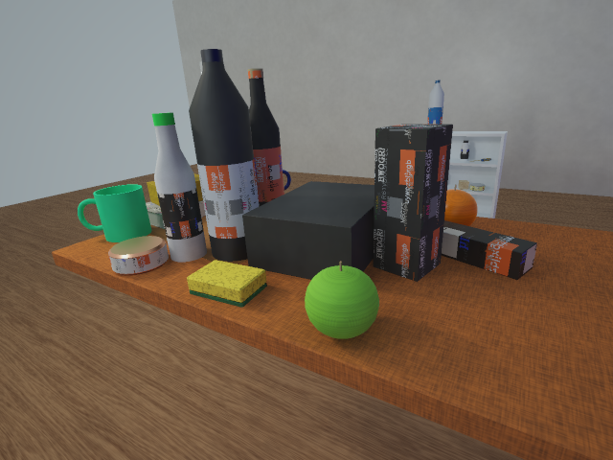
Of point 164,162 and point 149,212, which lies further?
point 149,212

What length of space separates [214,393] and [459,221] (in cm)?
105.0

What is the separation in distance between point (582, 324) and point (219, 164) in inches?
19.02

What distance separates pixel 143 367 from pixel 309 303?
4.265ft

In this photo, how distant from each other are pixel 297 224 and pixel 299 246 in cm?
3.2

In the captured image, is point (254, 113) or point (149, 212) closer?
point (254, 113)

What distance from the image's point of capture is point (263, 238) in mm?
500

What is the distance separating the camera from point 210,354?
1.42 metres

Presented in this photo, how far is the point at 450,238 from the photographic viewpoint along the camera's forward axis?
20.35 inches

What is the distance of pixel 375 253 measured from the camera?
501mm

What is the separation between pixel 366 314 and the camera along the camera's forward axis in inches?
13.12

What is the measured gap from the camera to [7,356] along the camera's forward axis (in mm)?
1473

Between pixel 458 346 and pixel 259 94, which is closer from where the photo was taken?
pixel 458 346

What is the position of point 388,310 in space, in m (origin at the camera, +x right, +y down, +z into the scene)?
(0.097, 0.095, 0.408)

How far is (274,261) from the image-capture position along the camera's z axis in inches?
19.89

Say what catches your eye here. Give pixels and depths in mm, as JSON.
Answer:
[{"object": "box", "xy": [410, 197], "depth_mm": 436}, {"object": "bottle", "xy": [223, 157], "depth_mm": 500}]

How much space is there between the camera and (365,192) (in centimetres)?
58.7

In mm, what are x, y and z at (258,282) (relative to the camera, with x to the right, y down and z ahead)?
(-64, 69, 453)
